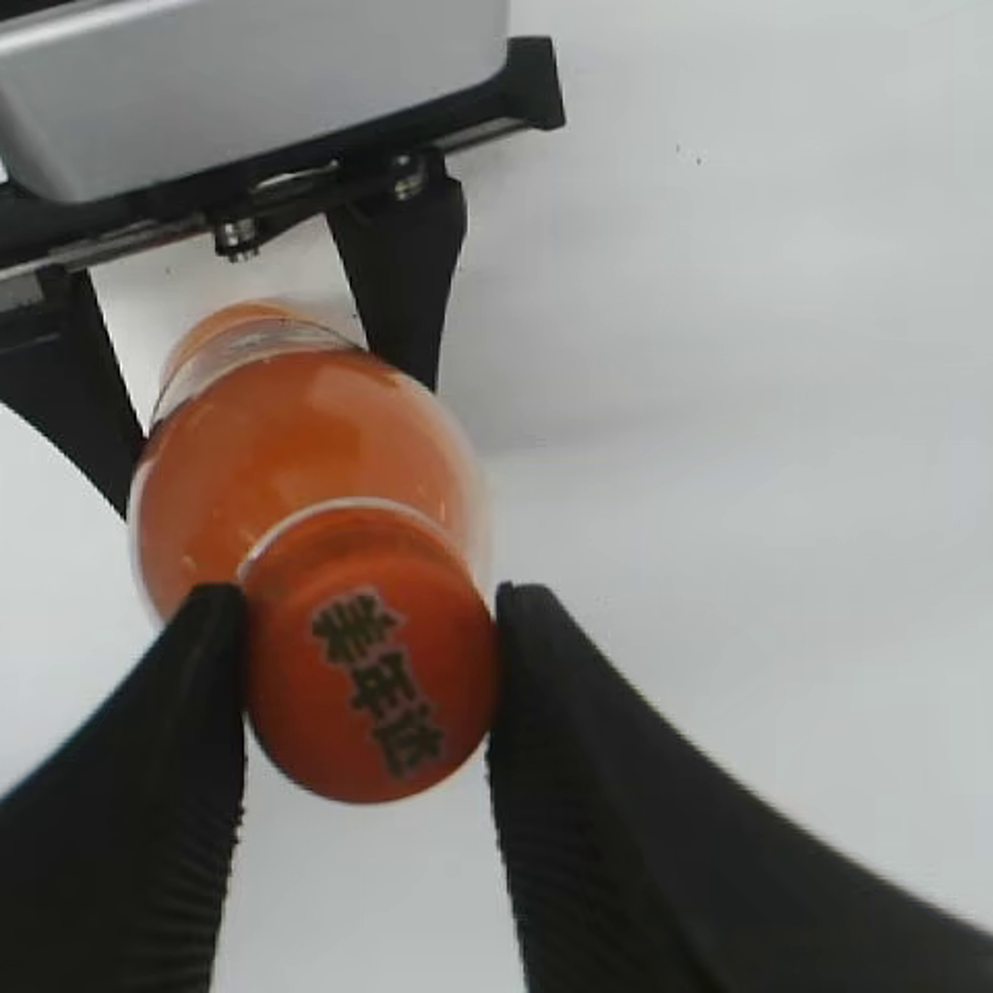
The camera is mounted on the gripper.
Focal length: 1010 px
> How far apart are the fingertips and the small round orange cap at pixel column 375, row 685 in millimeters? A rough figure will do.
13
